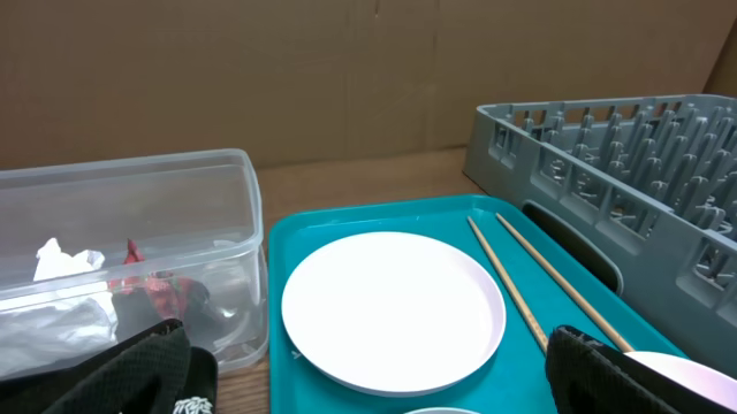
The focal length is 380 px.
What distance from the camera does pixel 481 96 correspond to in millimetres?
651

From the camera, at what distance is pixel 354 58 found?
557 millimetres

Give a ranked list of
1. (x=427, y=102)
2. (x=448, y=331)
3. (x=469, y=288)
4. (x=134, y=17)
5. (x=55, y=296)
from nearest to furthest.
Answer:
(x=55, y=296) < (x=448, y=331) < (x=469, y=288) < (x=134, y=17) < (x=427, y=102)

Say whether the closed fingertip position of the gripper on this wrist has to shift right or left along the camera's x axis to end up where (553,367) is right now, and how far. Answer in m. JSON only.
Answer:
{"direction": "right", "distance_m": 0.047}

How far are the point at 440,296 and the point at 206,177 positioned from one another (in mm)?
258

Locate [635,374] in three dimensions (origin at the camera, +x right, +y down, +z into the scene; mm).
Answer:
(48, 30, 67)

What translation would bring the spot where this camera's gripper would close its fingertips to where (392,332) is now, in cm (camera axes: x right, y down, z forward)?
(1.9, 6.8, 20.9)

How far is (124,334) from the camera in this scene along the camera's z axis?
23.5 centimetres

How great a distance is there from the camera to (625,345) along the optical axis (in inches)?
11.65

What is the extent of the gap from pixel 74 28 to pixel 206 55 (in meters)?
0.148

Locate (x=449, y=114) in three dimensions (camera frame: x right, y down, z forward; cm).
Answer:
(13.8, -16.3, 64.9)

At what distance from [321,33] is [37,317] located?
458mm

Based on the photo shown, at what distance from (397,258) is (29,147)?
518mm

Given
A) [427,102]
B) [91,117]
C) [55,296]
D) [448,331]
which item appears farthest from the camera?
[427,102]

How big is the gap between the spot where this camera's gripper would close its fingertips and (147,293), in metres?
0.189

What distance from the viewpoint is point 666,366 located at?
0.236 metres

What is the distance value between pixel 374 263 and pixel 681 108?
65.9 cm

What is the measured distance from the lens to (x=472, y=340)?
0.296 m

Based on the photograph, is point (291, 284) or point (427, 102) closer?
point (291, 284)

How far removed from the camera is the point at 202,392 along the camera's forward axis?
8.55 inches

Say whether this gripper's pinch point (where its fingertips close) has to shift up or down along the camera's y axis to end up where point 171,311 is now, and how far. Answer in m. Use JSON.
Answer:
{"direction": "down", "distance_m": 0.032}

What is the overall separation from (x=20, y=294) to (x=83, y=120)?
1.281 feet

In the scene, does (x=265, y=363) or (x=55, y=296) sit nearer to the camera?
(x=55, y=296)

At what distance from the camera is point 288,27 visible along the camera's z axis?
511 millimetres

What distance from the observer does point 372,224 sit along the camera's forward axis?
452mm

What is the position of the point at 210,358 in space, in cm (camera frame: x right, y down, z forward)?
(-10.1, 9.5, 23.4)

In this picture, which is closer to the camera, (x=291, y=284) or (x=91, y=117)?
(x=291, y=284)
